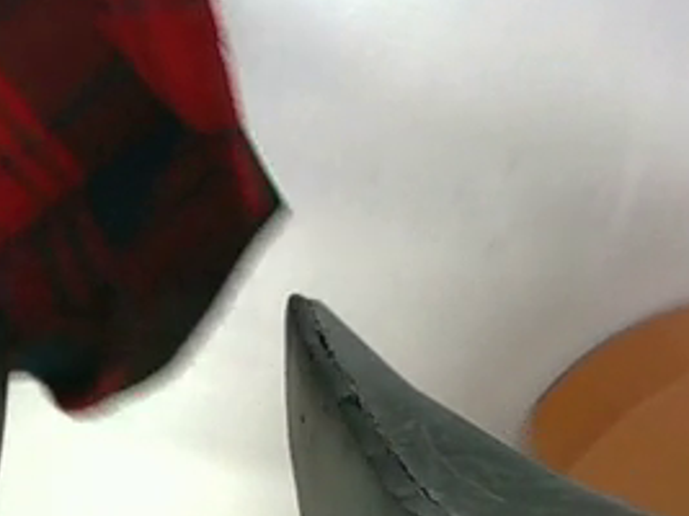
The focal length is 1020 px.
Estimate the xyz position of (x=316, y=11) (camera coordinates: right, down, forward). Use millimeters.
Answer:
(-6, -48, 198)

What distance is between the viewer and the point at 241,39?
19.6cm

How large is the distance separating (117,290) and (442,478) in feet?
0.41

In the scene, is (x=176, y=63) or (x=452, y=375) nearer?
(x=176, y=63)

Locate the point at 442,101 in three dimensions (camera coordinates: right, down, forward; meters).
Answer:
(0.019, -0.032, 0.213)

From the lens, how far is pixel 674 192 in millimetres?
237

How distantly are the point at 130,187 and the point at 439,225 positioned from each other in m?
0.07

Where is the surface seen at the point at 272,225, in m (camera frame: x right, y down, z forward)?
(-0.015, -0.007, 0.212)

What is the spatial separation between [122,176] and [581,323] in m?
0.11

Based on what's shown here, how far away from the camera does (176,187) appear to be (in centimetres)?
19.5

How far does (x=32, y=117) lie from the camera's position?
0.18 meters

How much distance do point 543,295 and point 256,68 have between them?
86 mm

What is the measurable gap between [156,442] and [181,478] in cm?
1.2

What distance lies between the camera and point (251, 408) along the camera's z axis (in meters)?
0.23

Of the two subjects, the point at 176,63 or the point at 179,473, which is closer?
the point at 176,63

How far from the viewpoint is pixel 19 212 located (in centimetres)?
18.7

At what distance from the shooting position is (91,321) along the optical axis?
19.9cm

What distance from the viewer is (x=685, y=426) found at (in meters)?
0.22

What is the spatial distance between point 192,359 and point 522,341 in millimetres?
76

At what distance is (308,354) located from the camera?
0.13 m

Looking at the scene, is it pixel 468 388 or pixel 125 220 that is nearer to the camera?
pixel 125 220
